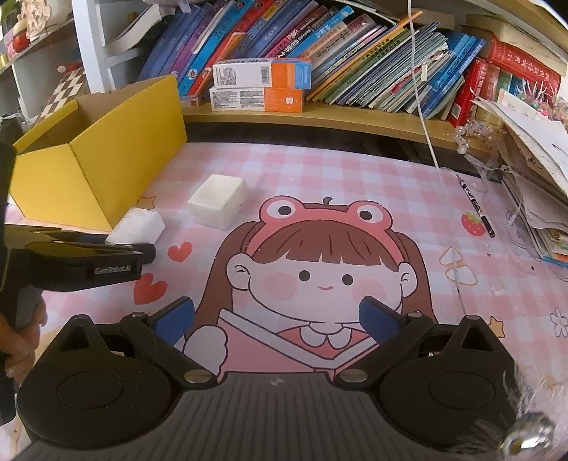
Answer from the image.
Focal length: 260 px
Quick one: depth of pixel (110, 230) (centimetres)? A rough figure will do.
26
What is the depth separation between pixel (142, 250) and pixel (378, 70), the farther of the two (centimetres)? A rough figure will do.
12
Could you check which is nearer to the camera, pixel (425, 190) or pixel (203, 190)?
pixel (203, 190)
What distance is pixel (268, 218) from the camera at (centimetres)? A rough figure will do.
27
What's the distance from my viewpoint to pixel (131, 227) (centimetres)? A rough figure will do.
23
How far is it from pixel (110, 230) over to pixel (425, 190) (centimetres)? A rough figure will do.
38
